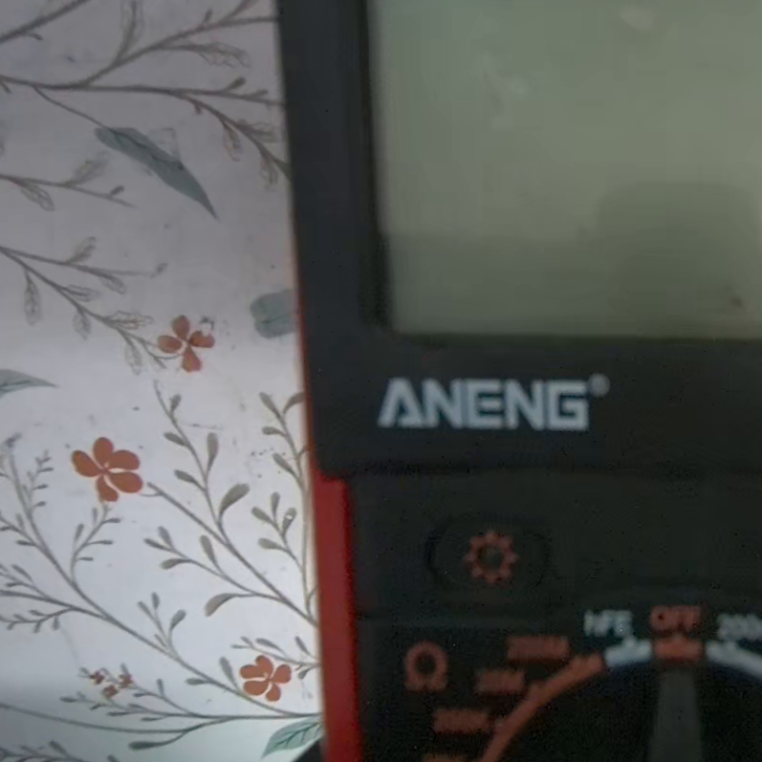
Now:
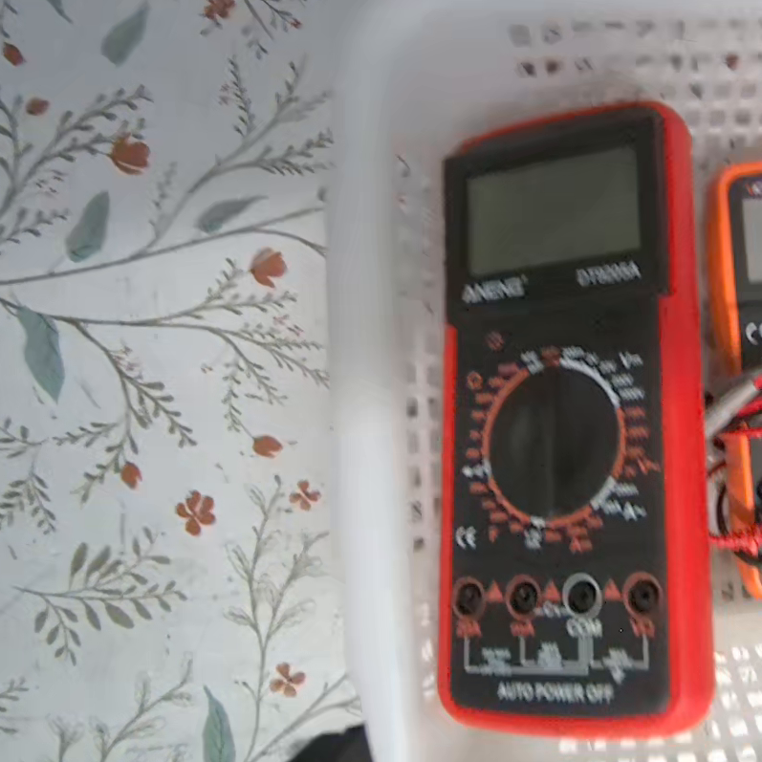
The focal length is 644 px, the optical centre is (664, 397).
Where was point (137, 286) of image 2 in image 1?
out of view
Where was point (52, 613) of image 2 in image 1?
out of view
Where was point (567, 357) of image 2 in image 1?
moved
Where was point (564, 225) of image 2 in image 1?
moved
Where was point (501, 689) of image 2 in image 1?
out of view
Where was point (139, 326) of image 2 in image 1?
out of view
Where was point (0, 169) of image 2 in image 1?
out of view
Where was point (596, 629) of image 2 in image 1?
out of view
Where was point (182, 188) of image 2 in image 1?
out of view
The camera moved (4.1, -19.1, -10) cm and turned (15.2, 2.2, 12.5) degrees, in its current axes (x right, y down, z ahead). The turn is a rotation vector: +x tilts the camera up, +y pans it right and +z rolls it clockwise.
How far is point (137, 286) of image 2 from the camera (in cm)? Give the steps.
Match in image 1: out of view, so can't triangulate
Estimated depth ≈ 28.2 cm
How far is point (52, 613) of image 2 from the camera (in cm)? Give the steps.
Match in image 1: out of view, so can't triangulate
Estimated depth ≈ 27.4 cm
